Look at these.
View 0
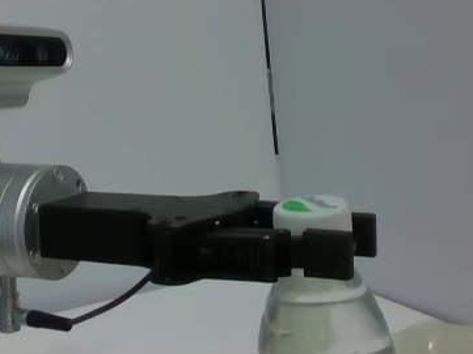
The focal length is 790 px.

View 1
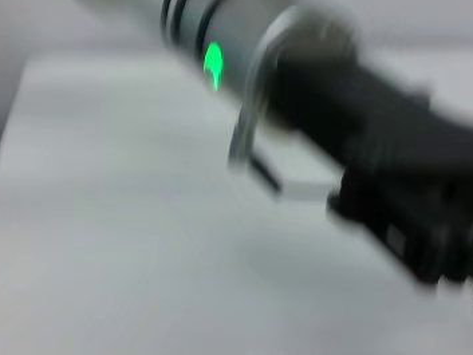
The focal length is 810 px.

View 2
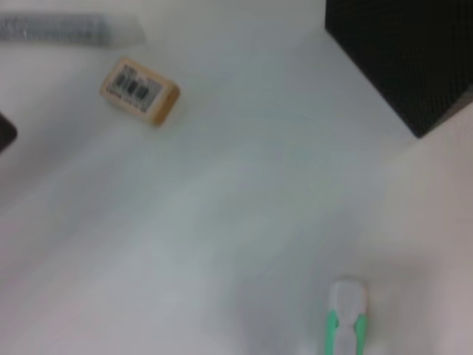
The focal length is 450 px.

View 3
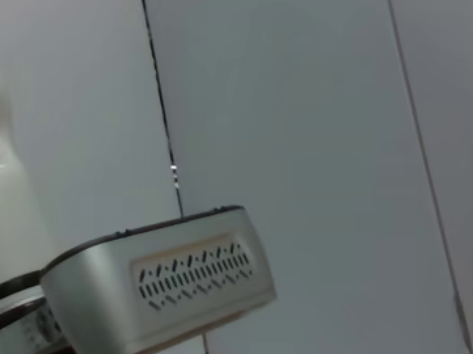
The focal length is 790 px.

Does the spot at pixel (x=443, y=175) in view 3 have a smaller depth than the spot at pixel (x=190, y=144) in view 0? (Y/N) Y
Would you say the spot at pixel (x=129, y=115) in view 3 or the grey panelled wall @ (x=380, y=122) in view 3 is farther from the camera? the spot at pixel (x=129, y=115) in view 3
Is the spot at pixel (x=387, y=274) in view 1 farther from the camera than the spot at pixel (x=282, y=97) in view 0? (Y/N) N
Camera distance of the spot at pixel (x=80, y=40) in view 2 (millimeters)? 229 mm
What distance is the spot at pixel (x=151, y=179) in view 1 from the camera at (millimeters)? 568 mm
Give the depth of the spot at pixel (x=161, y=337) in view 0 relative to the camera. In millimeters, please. 730 mm
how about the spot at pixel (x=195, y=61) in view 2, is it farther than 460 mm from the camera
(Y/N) N
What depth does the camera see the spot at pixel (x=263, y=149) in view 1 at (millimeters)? 612 mm
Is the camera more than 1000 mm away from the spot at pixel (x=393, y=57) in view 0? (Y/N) N
